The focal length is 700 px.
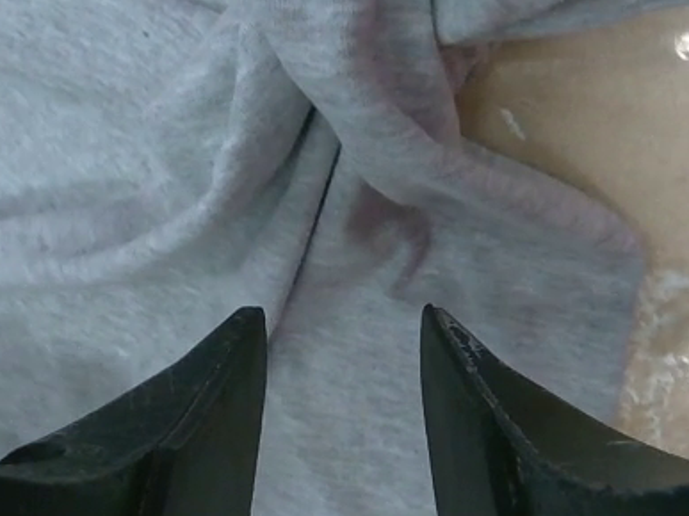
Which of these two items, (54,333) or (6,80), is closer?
(6,80)

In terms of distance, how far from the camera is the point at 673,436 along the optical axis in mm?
188

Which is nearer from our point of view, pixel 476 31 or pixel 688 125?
pixel 476 31

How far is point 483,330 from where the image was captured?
0.199 meters

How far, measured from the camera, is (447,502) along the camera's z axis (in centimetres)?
10.9

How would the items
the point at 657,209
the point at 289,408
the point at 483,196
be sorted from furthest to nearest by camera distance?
the point at 289,408 → the point at 657,209 → the point at 483,196

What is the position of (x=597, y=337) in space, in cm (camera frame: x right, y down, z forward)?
(6.8, 2.1, 18.9)

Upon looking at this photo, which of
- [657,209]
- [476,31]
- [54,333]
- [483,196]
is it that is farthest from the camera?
[54,333]

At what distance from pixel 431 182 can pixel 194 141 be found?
0.058 metres

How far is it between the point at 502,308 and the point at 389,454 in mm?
60

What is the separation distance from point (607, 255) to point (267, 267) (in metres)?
0.089

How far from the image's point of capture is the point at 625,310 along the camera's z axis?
184mm

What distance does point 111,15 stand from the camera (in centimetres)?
20.2

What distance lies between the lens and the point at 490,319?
19.7 cm

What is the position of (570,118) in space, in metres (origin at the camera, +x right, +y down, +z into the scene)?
(0.058, -0.036, 0.178)

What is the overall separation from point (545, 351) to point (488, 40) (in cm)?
9.4

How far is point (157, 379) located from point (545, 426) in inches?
2.12

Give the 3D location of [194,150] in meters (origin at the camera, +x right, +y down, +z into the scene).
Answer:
(-0.036, -0.026, 0.168)

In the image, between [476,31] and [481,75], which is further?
[481,75]

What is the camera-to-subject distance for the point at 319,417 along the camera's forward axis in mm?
223

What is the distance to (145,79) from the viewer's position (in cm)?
20.7

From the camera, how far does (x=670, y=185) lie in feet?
0.569
